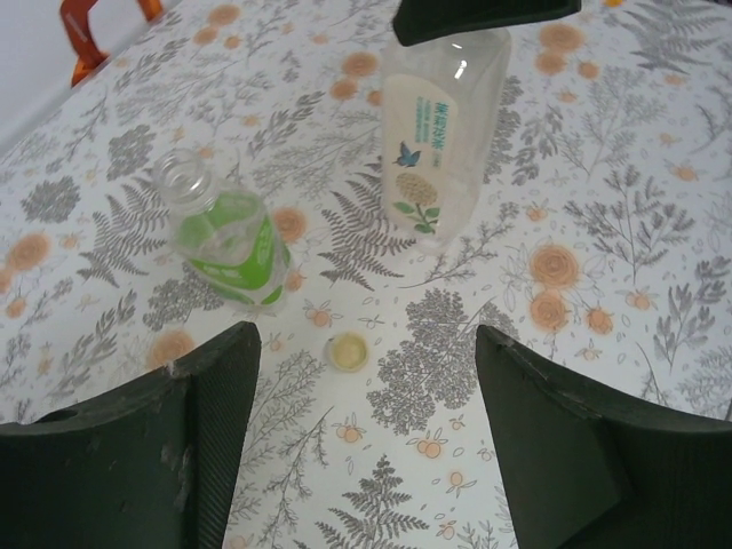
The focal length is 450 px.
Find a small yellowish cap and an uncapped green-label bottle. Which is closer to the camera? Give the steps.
Small yellowish cap: at (349, 351), depth ≈ 35.7 cm
Uncapped green-label bottle: at (223, 235), depth ≈ 27.3 cm
Depths: 27.3 < 35.7
Closer: uncapped green-label bottle
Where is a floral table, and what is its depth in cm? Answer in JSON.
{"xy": [641, 137], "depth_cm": 41.9}
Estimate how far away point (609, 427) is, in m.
0.076
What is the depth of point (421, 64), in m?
0.216
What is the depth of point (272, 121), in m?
0.471
